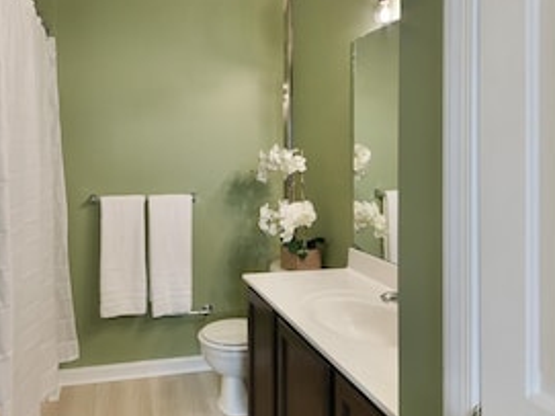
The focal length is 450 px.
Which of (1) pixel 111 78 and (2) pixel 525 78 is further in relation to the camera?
(1) pixel 111 78

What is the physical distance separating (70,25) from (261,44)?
117 cm

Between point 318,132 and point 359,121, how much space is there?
0.42 metres

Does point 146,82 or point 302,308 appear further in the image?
point 146,82

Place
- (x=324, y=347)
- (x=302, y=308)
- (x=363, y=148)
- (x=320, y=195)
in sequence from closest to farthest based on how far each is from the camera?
(x=324, y=347) → (x=302, y=308) → (x=363, y=148) → (x=320, y=195)

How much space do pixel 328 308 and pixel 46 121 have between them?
61.2 inches

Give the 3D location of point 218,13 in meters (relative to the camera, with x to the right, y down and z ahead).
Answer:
(-0.40, -1.22, 2.68)

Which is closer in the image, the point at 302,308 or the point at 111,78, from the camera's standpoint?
the point at 302,308

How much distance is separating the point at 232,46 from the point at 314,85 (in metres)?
0.59

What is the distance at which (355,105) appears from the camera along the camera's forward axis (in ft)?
7.32

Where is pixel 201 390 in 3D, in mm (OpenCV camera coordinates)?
(-479, 1022, 2659)

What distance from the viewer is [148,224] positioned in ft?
8.62

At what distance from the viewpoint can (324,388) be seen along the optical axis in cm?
148

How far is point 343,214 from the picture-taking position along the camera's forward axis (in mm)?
2414

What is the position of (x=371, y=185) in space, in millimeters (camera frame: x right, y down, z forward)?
(381, -119, 2157)

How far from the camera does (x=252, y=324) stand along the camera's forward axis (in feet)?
6.98

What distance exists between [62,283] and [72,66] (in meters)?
1.24

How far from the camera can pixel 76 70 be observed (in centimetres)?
241

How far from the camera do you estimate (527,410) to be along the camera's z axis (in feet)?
2.42

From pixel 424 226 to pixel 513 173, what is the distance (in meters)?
0.22

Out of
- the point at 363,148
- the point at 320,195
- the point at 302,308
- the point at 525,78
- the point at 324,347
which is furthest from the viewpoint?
the point at 320,195

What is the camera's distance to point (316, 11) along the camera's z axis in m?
2.52

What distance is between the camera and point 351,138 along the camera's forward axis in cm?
229
